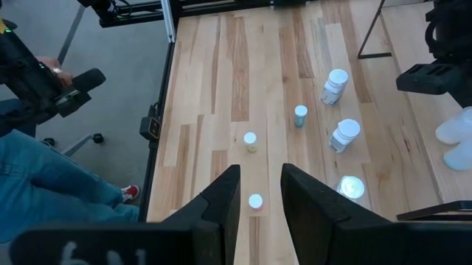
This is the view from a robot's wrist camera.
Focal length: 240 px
To get the white-capped bottle at (454, 129) sliding toward the white cap at (254, 198), which side of it do I hit, right or left, camera view?
Right
Reading the image line by line, starting at the top like a page of text, which of the white-capped bottle at (454, 129) or the white bottle at (335, 85) comes later?
The white-capped bottle
Which way, right or left, would the white-capped bottle at (454, 129) travel in the picture if someone kicked it straight at the white bottle at (335, 85)?
Left
To separate the white bottle at (335, 85) from the white cap at (254, 198) by inserting the gripper between them, on which side of the white bottle at (335, 85) does it enter in the image, left or right?
Left
Treating the picture as a map oriented with north at the top, which is further south: the white cap at (254, 198) or the white bottle at (335, 85)?
The white cap
With two side-by-side cameras at this spot, which would have the bigger pixel offset between views: the white bottle at (335, 85) or the white-capped bottle at (454, 129)?
The white-capped bottle
